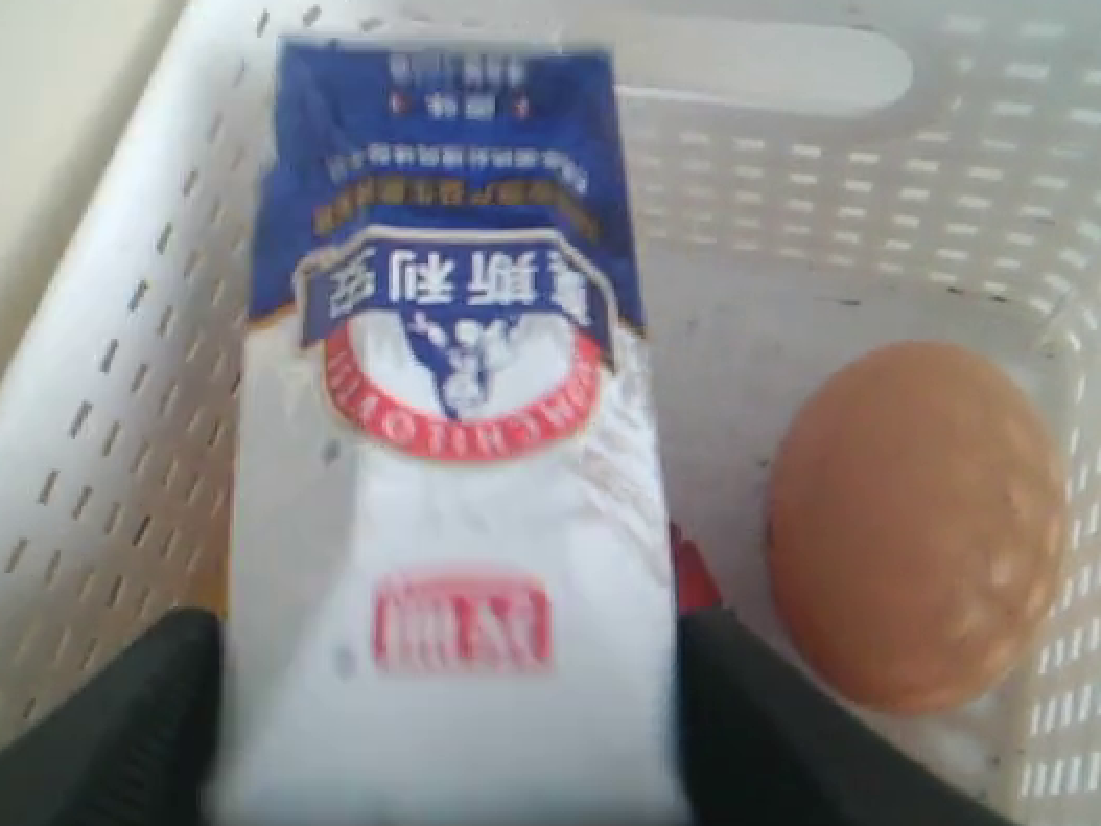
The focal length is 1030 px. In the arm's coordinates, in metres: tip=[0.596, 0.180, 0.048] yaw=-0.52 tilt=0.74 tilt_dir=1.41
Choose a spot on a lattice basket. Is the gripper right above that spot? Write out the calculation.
Lattice basket: pixel (90, 482)
Going straight down, the gripper lands at: (453, 688)
Offset right in the picture ≈ -0.056 m
Offset up in the picture ≈ 0.029 m
Picture right, in the arm's axes = (cos(yaw), sin(yaw)) = (cos(-0.52), sin(-0.52)) = (0.868, -0.497)
Picture up, in the arm's axes = (-sin(yaw), cos(yaw)) = (0.497, 0.868)
Move = offset right · picture right + offset up · picture up = -0.056 · (0.868, -0.497) + 0.029 · (0.497, 0.868) = (-0.034, 0.053) m
New position = tip + move = (0.596, 0.180) + (-0.034, 0.053) = (0.562, 0.233) m
Distance to move = √((-0.034)² + 0.053²) = 0.063 m
Lined up (within 0.02 m)? 0.063 ≥ 0.02, so no
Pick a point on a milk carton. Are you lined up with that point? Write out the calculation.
Milk carton: pixel (446, 419)
Going straight down, the gripper lands at: (453, 688)
Offset right in the picture ≈ 0.005 m
Offset up in the picture ≈ 0.025 m
Picture right, in the arm's axes = (cos(yaw), sin(yaw)) = (cos(-0.52), sin(-0.52)) = (0.868, -0.497)
Picture up, in the arm's axes = (-sin(yaw), cos(yaw)) = (0.497, 0.868)
Move = offset right · picture right + offset up · picture up = 0.005 · (0.868, -0.497) + 0.025 · (0.497, 0.868) = (0.017, 0.019) m
New position = tip + move = (0.596, 0.180) + (0.017, 0.019) = (0.613, 0.199) m
Distance to move = √(0.017² + 0.019²) = 0.025 m
Lined up (within 0.02 m)? 0.025 ≥ 0.02, so no
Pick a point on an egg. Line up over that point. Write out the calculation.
Egg: pixel (916, 523)
Going straight down, the gripper lands at: (453, 688)
Offset right in the picture ≈ 0.057 m
Offset up in the picture ≈ 0.025 m
Picture right, in the arm's axes = (cos(yaw), sin(yaw)) = (cos(-0.52), sin(-0.52)) = (0.868, -0.497)
Picture up, in the arm's axes = (-sin(yaw), cos(yaw)) = (0.497, 0.868)
Move = offset right · picture right + offset up · picture up = 0.057 · (0.868, -0.497) + 0.025 · (0.497, 0.868) = (0.062, -0.007) m
New position = tip + move = (0.596, 0.180) + (0.062, -0.007) = (0.658, 0.173) m
Distance to move = √(0.062² + (-0.007)²) = 0.062 m
Lined up already (within 0.02 m)? 0.062 ≥ 0.02, so no
